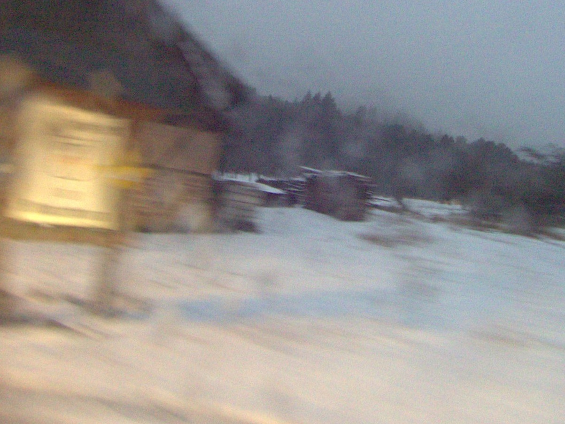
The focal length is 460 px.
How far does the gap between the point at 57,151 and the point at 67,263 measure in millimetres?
3050

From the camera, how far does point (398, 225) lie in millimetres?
17014

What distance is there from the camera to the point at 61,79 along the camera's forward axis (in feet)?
15.2

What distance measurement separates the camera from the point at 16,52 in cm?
450

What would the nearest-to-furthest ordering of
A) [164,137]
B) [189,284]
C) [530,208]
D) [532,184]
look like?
[189,284], [164,137], [532,184], [530,208]

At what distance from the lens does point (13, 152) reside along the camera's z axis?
15.3 ft

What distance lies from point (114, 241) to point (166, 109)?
60.8 inches

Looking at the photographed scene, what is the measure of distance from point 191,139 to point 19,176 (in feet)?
25.6

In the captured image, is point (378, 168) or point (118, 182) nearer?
point (118, 182)

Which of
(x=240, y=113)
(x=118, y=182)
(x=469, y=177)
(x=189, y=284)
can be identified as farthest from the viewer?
(x=469, y=177)

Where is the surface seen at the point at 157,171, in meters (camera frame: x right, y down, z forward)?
(-3.27, -1.01, 12.21)

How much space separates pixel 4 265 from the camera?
15.5 ft

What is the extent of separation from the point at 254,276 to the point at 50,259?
3.55 metres

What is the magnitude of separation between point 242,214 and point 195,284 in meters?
6.69

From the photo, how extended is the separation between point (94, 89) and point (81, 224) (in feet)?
4.67

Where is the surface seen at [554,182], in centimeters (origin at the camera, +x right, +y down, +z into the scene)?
(2035, -212, 3395)

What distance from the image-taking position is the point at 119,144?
17.6 ft

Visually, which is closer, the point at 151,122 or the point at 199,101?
the point at 151,122

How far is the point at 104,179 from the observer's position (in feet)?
17.5

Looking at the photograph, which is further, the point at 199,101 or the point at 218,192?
the point at 218,192

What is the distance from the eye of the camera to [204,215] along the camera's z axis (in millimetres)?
12637

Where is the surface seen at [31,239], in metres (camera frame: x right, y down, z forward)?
(-2.60, 0.27, 4.90)

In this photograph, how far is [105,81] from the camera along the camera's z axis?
193 inches
